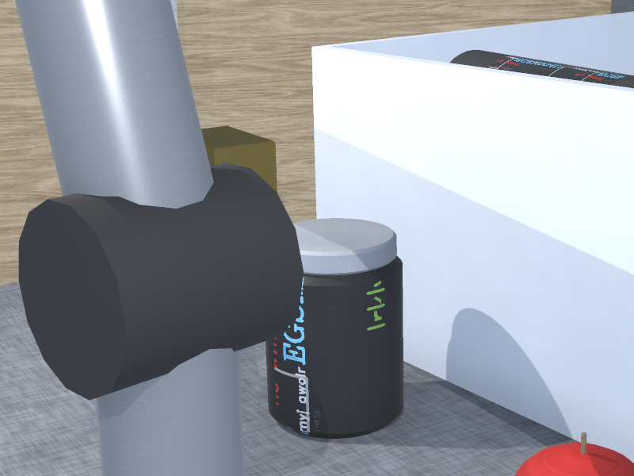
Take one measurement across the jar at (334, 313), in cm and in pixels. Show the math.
Real size ≈ 14.2 cm
Opposite edges: (334, 218), (334, 438)
Size in pixels = 438 − 218 = 220 px
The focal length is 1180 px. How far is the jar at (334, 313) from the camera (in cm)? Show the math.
Distance from the camera = focal length × real size ÷ size in pixels = 1180 × 14.2 ÷ 220 = 76.2 cm
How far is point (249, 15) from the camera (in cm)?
353.5
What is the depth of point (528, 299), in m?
0.744
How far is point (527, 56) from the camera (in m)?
1.007
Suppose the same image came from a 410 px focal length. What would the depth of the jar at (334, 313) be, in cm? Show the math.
Distance from the camera = focal length × real size ÷ size in pixels = 410 × 14.2 ÷ 220 = 26.5 cm
